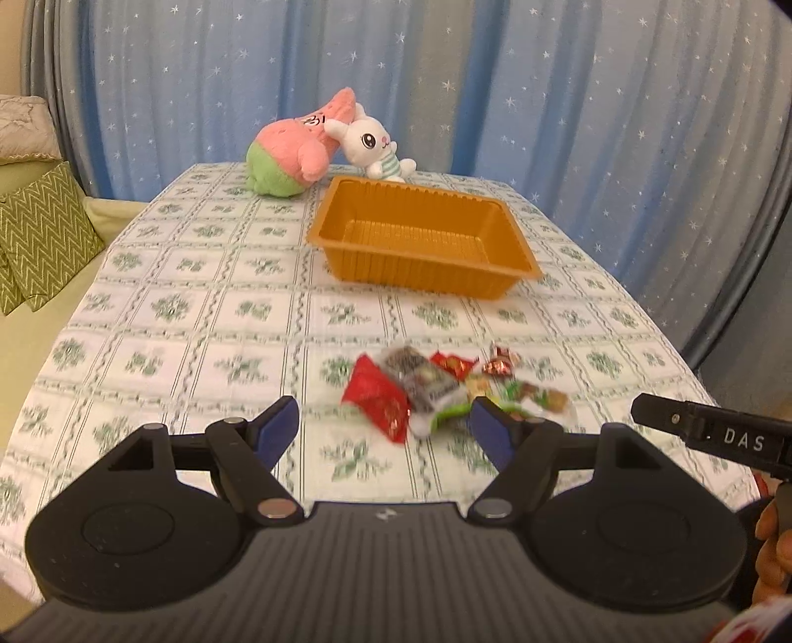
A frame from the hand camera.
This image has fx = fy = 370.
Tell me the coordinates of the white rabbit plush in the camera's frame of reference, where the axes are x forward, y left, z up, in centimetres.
(60.6, 2.4, 29.9)
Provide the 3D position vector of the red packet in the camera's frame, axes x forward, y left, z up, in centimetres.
(27.4, 0.7, -6.4)
